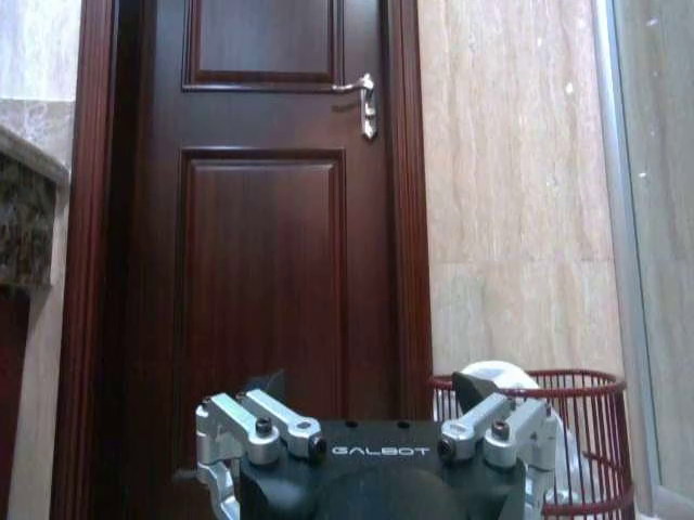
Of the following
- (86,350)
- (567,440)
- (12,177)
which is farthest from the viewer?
(86,350)

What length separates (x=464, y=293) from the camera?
875 millimetres

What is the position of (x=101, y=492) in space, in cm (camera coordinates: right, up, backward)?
(-57.9, -38.8, -79.8)

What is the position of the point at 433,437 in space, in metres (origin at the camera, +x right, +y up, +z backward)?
(0.031, -0.050, -0.139)

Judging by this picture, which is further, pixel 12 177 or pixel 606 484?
pixel 12 177

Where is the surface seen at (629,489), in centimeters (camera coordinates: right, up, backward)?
(48.7, -29.8, -63.0)

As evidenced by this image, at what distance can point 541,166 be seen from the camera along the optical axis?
93.4 cm

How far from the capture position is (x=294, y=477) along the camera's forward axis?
131 millimetres

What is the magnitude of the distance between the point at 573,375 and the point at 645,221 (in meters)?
0.352

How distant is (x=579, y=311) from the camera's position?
0.893m

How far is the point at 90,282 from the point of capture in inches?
31.00

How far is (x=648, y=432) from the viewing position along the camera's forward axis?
82.9 cm

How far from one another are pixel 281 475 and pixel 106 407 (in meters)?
0.897

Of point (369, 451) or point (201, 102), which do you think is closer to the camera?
point (369, 451)

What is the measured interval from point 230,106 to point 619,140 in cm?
104.3

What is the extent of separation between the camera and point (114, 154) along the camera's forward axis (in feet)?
2.802

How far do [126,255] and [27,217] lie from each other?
203 millimetres

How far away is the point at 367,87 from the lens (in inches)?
39.79

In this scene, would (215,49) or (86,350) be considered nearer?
(86,350)

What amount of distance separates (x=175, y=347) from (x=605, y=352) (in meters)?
1.087

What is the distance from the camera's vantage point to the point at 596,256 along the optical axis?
0.915 meters

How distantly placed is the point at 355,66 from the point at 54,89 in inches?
29.82

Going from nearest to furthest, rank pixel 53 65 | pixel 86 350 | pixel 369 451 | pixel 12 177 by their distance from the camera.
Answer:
pixel 369 451, pixel 12 177, pixel 86 350, pixel 53 65
